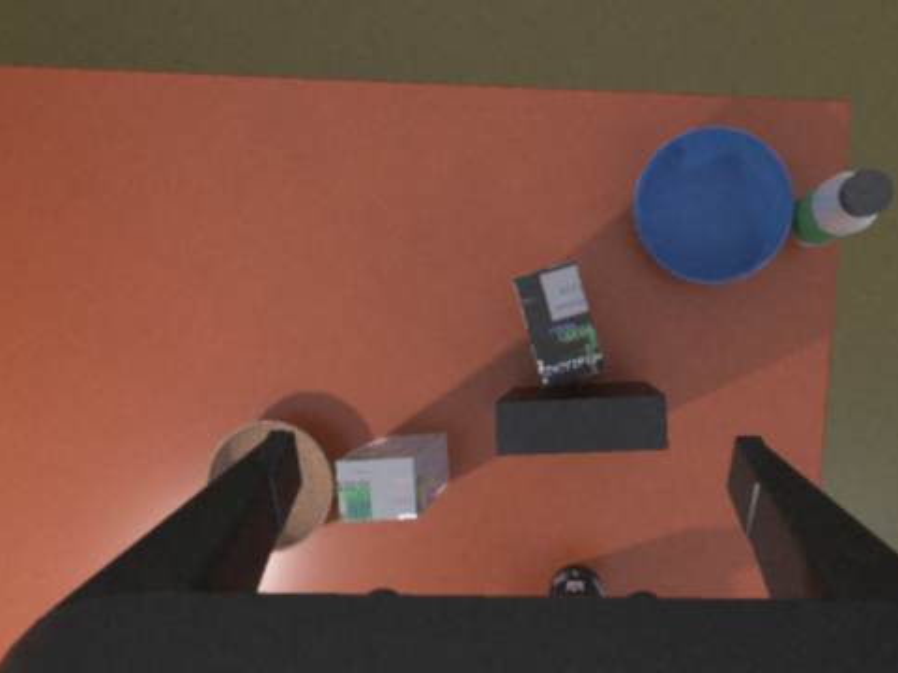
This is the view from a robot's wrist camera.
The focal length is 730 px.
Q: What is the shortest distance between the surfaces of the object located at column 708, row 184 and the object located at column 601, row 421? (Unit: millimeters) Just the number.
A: 86
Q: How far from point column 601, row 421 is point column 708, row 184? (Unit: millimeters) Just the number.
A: 242
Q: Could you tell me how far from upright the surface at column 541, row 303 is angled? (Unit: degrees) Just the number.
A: 90
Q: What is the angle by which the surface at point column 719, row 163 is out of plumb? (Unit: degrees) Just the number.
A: 90
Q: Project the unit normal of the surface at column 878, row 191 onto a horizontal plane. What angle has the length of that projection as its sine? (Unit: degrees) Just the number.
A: 0
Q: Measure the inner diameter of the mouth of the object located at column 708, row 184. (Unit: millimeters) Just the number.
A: 117
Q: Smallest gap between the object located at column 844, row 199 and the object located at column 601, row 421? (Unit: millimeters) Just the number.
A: 165
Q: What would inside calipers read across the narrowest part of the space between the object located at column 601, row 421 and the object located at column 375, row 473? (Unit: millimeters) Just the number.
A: 61
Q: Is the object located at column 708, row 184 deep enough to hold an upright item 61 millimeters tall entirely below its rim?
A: no
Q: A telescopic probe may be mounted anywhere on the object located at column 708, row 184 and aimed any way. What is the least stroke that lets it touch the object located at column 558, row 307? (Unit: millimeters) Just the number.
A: 56
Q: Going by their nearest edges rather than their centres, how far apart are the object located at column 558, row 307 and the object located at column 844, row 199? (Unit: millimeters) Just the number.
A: 173
